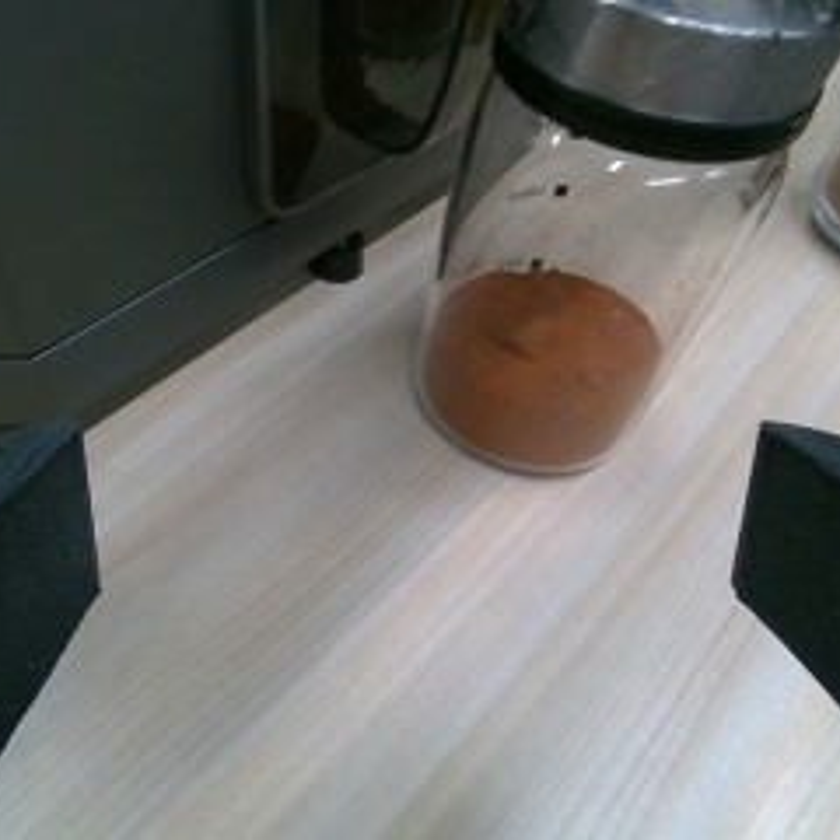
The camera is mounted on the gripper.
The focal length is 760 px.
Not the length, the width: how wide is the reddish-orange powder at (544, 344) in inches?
1.9
